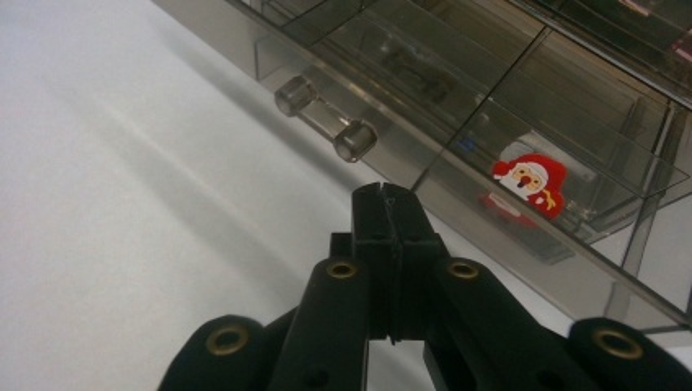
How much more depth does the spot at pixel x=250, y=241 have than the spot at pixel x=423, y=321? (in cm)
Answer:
9.5cm
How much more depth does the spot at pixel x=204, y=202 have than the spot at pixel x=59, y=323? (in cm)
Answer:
3.7cm
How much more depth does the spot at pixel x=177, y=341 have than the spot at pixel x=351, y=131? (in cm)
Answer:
3.7cm
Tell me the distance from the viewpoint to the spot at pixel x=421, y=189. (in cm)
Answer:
9.5cm
